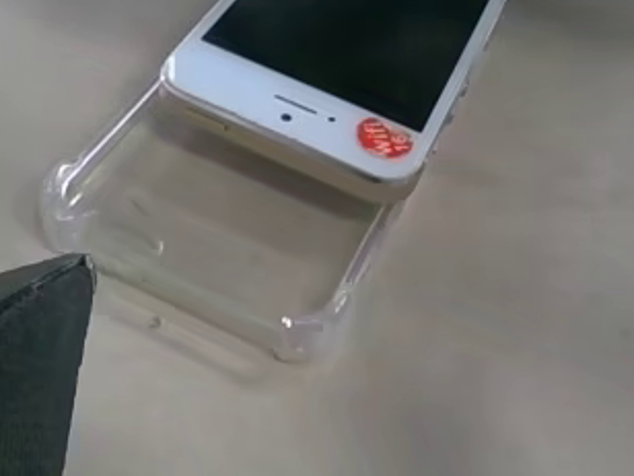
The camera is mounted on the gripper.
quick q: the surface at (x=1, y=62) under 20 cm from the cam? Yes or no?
Yes.
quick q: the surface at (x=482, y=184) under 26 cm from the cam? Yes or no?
Yes.
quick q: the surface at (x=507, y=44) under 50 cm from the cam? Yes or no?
Yes.
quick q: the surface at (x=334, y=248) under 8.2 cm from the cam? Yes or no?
No.
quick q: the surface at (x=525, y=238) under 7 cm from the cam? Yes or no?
No.
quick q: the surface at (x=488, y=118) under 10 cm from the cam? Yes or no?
No.
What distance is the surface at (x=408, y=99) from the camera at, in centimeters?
16.3
